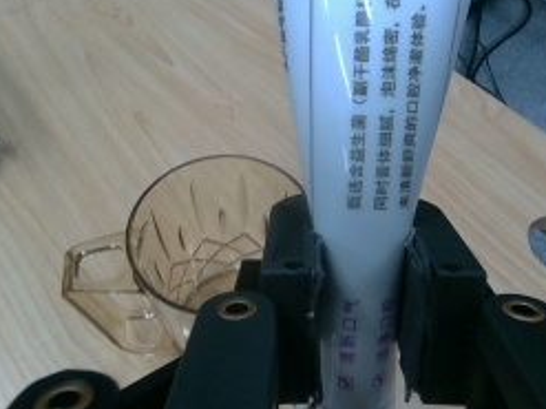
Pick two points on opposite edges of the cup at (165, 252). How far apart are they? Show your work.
Actual size ~ 10.6 cm
Opposite edges: (101, 328), (245, 158)
Size in the image = sqrt((245 - 101)**2 + (328 - 158)**2) = 223 px
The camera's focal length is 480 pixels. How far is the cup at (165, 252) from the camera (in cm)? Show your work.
Distance = focal length * actual size / size in the image = 480 * 10.6 / 223 = 22.8 cm
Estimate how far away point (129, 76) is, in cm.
40.3
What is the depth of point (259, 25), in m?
0.456
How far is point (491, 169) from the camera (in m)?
0.363
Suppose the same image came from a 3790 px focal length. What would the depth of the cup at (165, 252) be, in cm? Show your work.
Distance = focal length * actual size / size in the image = 3790 * 10.6 / 223 = 180.2 cm
